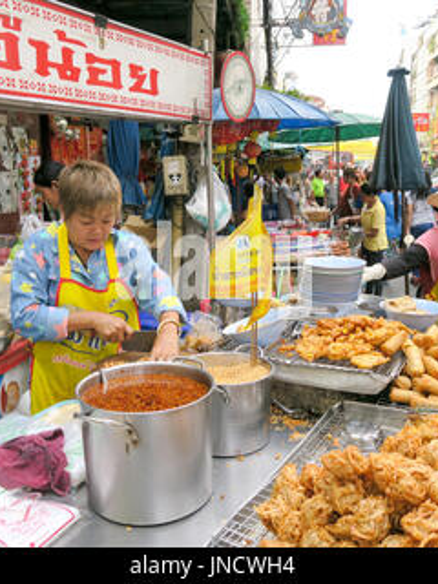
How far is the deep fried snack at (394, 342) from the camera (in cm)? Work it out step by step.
Opposite edges: (383, 353), (407, 333)
Actual size ≈ 13.6 cm
Size in the image = √((407 − 383)² + (353 − 333)²) = 31 px
Focal length ≈ 510 px
Depth = focal length × actual size ÷ size in the image = 510 × 13.6 ÷ 31 = 223.7 cm
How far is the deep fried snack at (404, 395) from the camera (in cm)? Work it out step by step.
Opposite edges: (390, 391), (423, 398)
Actual size ≈ 13.6 cm
Size in the image = √((423 − 390)² + (398 − 391)²) = 34 px
Depth = focal length × actual size ÷ size in the image = 510 × 13.6 ÷ 34 = 204.0 cm
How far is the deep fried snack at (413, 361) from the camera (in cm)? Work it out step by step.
Opposite edges: (410, 341), (415, 377)
Actual size ≈ 15.5 cm
Size in the image = √((415 − 410)² + (377 − 341)²) = 36 px
Depth = focal length × actual size ÷ size in the image = 510 × 15.5 ÷ 36 = 219.6 cm
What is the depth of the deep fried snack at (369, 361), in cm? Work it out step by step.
Opposite edges: (350, 364), (388, 357)
Actual size ≈ 15.7 cm
Size in the image = √((388 − 350)² + (364 − 357)²) = 39 px
Depth = focal length × actual size ÷ size in the image = 510 × 15.7 ÷ 39 = 205.3 cm
